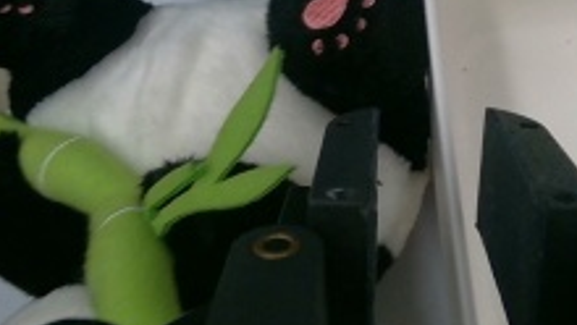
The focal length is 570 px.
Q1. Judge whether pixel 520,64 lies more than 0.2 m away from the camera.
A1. Yes.

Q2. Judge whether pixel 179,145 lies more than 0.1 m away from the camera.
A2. Yes.

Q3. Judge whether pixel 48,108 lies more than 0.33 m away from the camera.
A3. No.

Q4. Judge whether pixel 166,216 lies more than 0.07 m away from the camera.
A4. Yes.

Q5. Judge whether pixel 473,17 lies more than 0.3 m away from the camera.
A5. No.

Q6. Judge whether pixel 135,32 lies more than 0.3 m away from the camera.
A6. No.

